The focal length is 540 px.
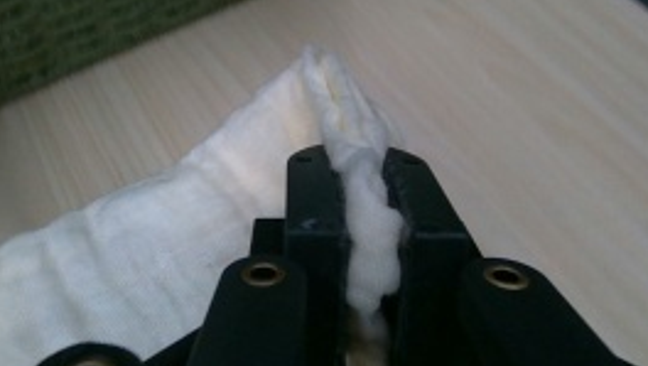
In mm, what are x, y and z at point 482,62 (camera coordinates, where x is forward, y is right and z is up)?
(291, 86, 66)

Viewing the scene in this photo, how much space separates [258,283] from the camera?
0.069 meters

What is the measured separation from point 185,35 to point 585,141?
0.712ft

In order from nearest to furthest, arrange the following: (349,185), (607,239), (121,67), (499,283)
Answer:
(499,283) → (349,185) → (607,239) → (121,67)

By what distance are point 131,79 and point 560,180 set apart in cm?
22.2

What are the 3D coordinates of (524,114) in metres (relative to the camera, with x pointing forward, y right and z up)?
(0.278, 0.103, 0.036)

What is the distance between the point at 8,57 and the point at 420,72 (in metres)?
0.205

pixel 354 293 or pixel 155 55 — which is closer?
pixel 354 293

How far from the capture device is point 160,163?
0.829 ft

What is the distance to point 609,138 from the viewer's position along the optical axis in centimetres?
27.5

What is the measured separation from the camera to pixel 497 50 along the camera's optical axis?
0.296 m

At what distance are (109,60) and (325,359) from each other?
0.247 metres

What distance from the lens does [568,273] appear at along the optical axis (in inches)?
9.56

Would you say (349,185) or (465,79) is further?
(465,79)

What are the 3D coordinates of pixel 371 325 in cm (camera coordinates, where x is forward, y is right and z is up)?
(8.4, 0.7, -2.2)

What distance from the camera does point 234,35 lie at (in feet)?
0.950

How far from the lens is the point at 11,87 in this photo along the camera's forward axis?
254 millimetres

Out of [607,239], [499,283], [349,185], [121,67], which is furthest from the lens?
[121,67]

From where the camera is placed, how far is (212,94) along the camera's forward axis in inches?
10.70

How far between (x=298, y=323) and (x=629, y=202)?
0.813 feet

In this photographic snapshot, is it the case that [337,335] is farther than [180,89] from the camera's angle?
No

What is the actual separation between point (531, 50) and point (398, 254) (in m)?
0.253

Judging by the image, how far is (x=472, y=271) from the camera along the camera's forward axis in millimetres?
72
